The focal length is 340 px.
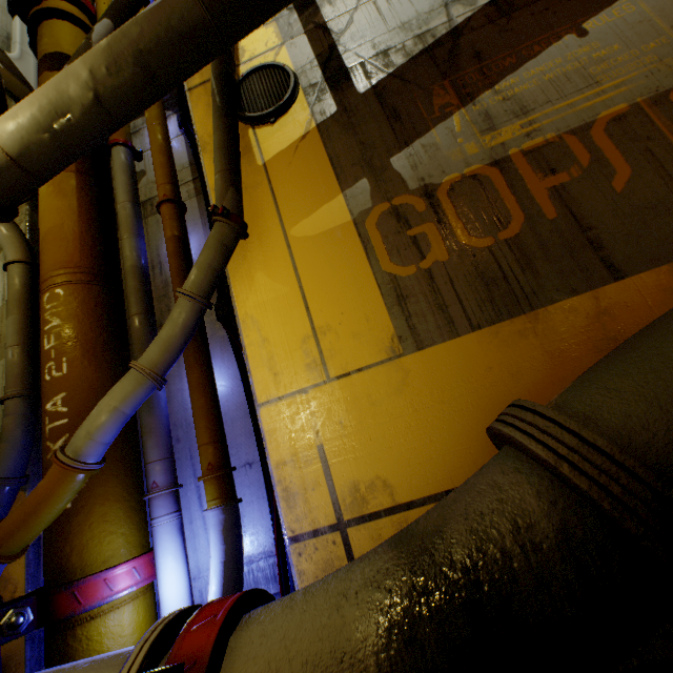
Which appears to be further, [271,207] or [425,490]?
[271,207]

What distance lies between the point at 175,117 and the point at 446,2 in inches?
145

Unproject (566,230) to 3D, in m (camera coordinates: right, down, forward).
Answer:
(1.85, -0.85, 2.70)

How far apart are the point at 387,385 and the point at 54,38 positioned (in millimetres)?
6651

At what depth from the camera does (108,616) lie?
2.57m

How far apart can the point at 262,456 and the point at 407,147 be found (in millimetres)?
3244

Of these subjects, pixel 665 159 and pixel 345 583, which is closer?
pixel 345 583

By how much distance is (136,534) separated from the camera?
9.64 feet

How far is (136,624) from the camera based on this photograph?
268cm

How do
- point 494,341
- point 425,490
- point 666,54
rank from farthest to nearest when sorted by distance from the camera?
point 666,54 → point 494,341 → point 425,490

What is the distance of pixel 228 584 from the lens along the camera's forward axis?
2.54 m

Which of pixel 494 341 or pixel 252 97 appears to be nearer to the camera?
pixel 494 341

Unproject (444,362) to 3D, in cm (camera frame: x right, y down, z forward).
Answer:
(85, 20, 264)

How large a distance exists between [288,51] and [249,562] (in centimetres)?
546

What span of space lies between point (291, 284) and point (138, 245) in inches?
79.8

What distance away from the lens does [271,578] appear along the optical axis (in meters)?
2.92

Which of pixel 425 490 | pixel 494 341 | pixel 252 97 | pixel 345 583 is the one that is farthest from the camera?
pixel 252 97

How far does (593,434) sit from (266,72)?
4654 mm

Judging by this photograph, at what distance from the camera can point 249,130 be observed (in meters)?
3.76

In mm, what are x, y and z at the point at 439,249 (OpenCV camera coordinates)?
(884, -748, 2900)

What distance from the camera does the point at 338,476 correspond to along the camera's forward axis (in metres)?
2.60

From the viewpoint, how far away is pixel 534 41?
3.24 meters

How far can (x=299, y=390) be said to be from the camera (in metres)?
2.85
